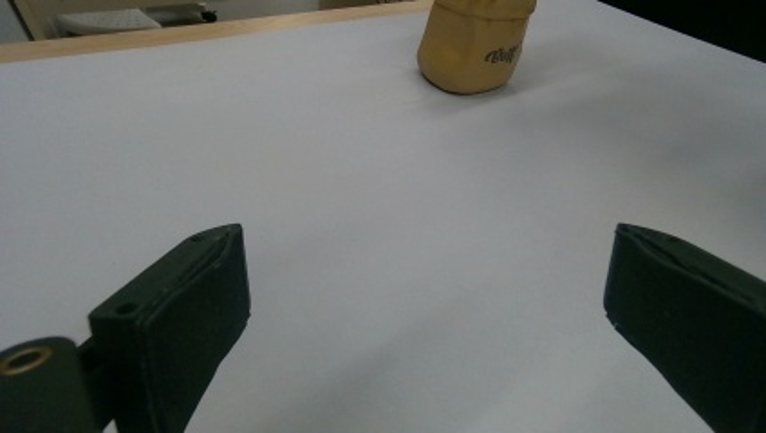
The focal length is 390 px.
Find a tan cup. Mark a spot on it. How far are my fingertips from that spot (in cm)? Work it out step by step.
Where the fingertips would meet: pixel (416, 242), depth: about 11.4 cm
Tan cup: pixel (470, 47), depth: about 29.2 cm
Ahead = object depth - fingertip depth = 29.2 - 11.4 = 17.8 cm
Right of the fingertips: about 5.6 cm
Down from the fingertips: about -13.4 cm
Total distance = sqrt(ahead^2 + right^2 + down^2) = sqrt(17.8^2 + 5.6^2 + (-13.4)^2) = 23.0 cm
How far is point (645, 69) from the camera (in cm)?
40.2
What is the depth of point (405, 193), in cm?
22.6
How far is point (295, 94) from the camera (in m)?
0.295
